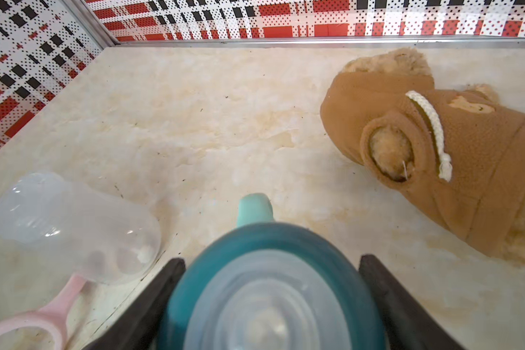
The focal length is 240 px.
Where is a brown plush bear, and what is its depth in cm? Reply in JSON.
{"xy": [517, 191], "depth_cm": 15.2}
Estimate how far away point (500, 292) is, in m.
0.196
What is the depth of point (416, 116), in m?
0.192
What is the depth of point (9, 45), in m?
0.538
